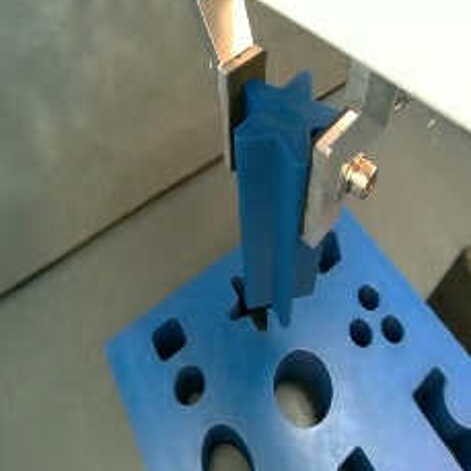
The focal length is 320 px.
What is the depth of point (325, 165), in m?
0.11
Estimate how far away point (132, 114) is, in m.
0.34
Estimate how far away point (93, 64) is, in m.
0.32
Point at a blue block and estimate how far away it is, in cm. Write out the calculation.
Position in the image: (406, 414)
Endpoints: (144, 458), (461, 349)
Size in pixels = sqrt((461 - 144)**2 + (458 - 349)**2) = 335 px
True size ~ 24.0 cm
Distance = focal length * true size / size in pixels = 320 * 24.0 / 335 = 22.9 cm
